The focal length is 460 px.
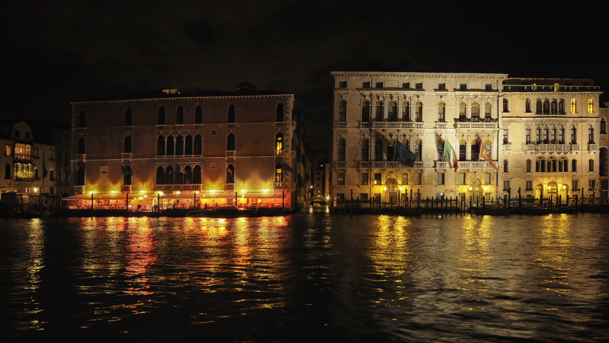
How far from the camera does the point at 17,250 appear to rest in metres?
17.7

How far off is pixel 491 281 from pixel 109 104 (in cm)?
4126

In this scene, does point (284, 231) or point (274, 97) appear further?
point (274, 97)

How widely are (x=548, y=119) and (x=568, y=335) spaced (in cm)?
4549

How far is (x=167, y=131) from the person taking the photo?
43.4 metres

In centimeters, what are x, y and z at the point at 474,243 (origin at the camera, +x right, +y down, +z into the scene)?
(716, 305, 1938)

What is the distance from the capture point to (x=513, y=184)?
47.3 meters

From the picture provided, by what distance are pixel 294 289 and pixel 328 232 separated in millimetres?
14537

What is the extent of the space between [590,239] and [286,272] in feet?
52.5

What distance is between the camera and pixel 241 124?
4222cm

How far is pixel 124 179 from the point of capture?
43875 millimetres

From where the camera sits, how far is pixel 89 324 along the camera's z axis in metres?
8.02

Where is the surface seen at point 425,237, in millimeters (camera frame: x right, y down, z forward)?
(5812, 3165, 22047)

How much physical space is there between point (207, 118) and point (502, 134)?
29597 millimetres

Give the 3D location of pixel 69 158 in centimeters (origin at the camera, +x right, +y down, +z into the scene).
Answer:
(-2908, -156, 5694)

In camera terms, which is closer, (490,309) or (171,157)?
(490,309)

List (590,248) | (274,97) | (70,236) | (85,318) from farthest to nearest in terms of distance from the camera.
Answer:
(274,97)
(70,236)
(590,248)
(85,318)

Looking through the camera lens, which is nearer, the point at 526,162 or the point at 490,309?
the point at 490,309

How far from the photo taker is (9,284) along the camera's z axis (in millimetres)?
11211

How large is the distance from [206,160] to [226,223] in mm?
12487

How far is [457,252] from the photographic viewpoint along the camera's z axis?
16750 mm

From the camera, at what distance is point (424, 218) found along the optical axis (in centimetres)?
3675

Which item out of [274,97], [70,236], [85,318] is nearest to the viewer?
[85,318]
